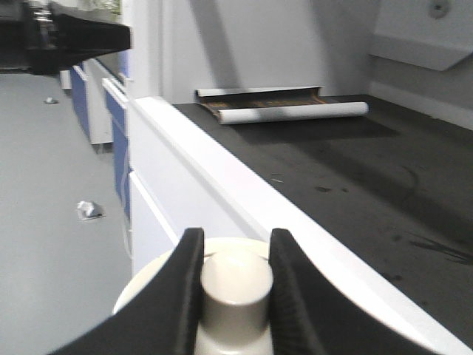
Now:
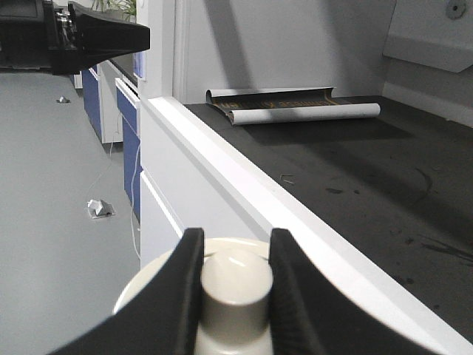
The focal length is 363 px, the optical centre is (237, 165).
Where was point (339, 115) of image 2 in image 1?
[327, 114]
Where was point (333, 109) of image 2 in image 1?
[321, 108]
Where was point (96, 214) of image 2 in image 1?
[87, 216]
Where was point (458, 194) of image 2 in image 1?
[444, 190]
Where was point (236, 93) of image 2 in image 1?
[224, 93]
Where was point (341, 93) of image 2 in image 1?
[329, 92]
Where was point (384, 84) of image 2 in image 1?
[371, 83]
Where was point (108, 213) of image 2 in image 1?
[99, 214]
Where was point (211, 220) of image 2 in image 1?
[202, 220]
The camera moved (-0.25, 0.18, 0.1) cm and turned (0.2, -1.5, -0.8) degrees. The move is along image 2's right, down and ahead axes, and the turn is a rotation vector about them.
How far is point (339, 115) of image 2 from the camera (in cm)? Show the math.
Same point in image 1: (327, 114)
Lens distortion: small
Without the rotation = (327, 114) rotated by (-0.2, 1.5, 0.8) degrees = (338, 116)
Disparity in x = 338 − 339 = -1 px, too small to triangulate
Estimated depth ≈ 89.6 cm
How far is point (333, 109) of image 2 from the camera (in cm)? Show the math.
Same point in image 1: (321, 108)
Lens distortion: small
Without the rotation = (321, 108) rotated by (-0.2, 1.5, 0.8) degrees = (332, 110)
Disparity in x = 332 − 333 = -1 px, too small to triangulate
Estimated depth ≈ 88.7 cm
